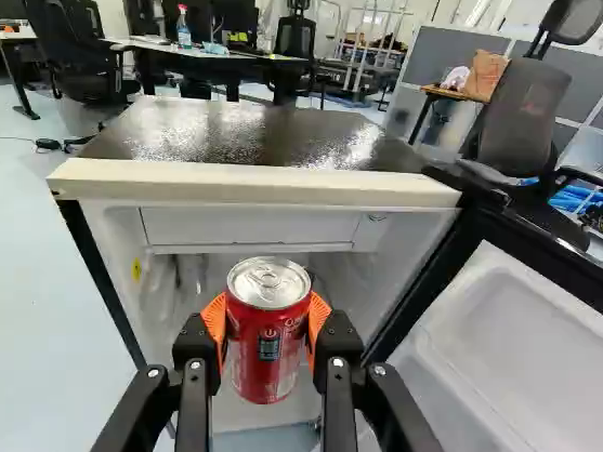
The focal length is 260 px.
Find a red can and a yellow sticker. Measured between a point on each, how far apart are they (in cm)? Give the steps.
Red can: at (270, 287), depth ≈ 15.9 cm
Yellow sticker: at (138, 264), depth ≈ 35.2 cm
Difference in the image plane ≈ 17.8 cm
Depth difference = 35.2 - 15.9 = 19.3 cm
Total distance = √(difference in the image plane² + depth difference²) = √(17.8² + 19.3²) = 26.3 cm
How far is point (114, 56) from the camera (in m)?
1.56
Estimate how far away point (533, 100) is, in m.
1.02
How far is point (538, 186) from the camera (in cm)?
120.1
